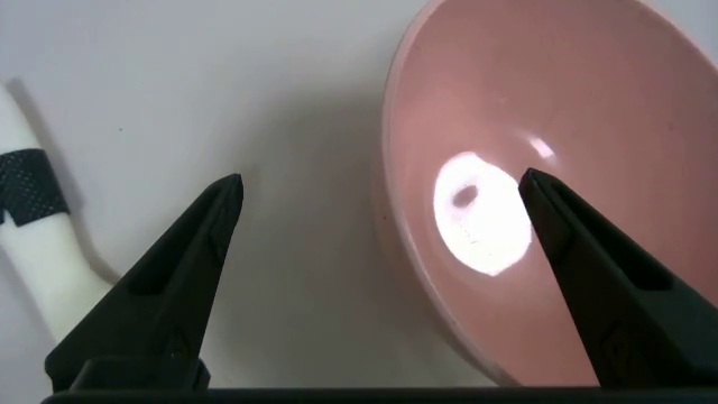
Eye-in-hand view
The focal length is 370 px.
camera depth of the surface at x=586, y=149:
17 cm
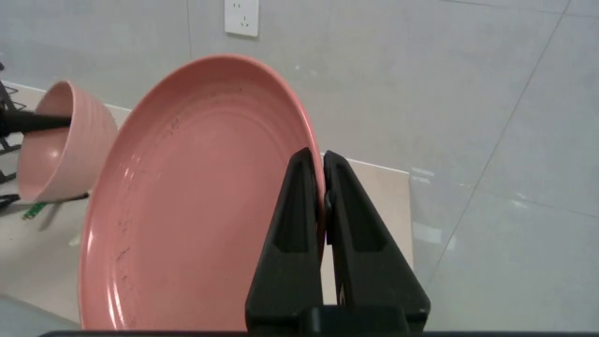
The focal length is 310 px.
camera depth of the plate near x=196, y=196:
17 cm
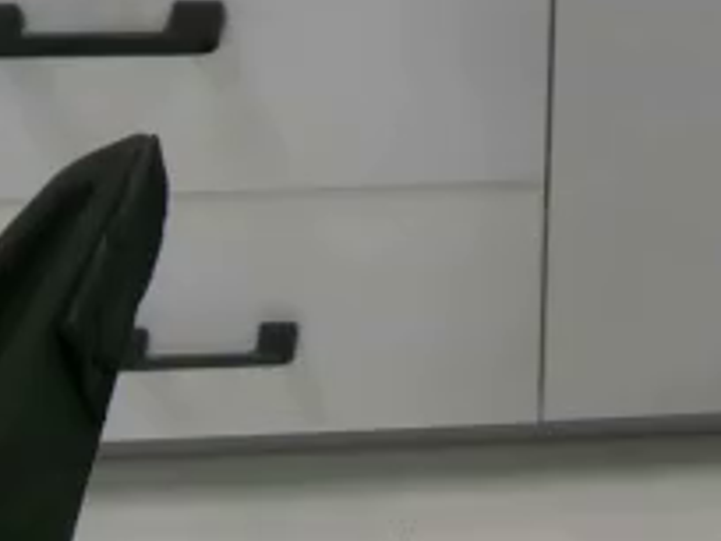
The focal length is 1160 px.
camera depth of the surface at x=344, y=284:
60 cm
